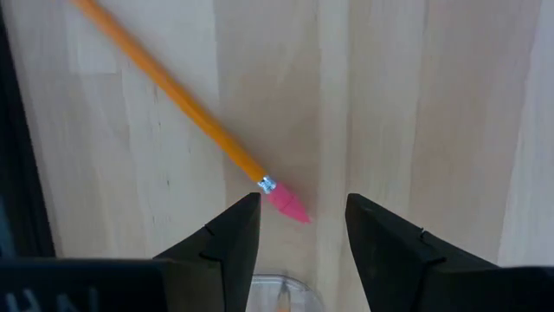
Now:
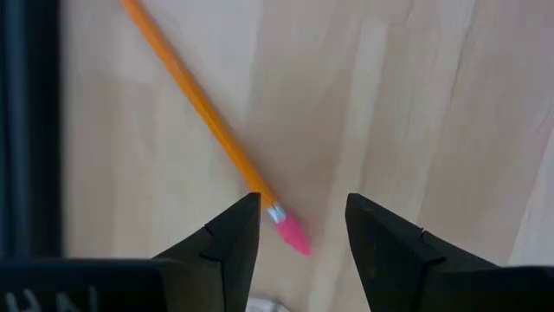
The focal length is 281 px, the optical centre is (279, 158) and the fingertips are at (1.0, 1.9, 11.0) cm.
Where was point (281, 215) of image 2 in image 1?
[272, 186]
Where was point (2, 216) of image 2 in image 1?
out of view
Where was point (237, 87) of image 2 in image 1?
[204, 68]
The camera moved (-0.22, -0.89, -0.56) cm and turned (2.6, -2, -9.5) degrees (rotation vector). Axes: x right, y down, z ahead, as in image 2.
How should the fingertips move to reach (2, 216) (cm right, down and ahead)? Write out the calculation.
Match in image 1: out of view, so can't triangulate
Estimated depth ≈ 14.2 cm
Right of the camera ≈ -14.2 cm
Down from the camera ≈ 2.9 cm
From the fingertips = (right, down, depth) - fingertips = (-14.2, 2.9, 14.2) - (1.0, 1.9, 11.0) = (-15.2, 1.0, 3.2) cm
Would closing now pinch that exact spot? no
